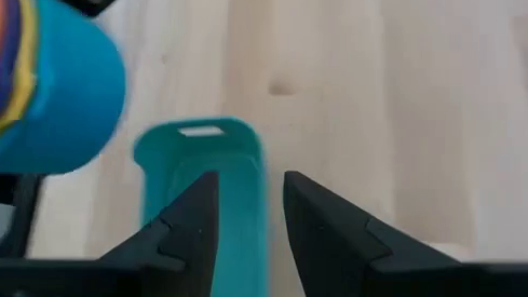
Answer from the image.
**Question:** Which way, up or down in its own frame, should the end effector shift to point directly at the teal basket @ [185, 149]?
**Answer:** Move down.

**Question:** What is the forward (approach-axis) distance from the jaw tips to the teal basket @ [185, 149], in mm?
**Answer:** Something like 179 mm.

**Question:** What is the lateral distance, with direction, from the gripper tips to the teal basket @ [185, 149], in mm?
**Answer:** Around 39 mm left.

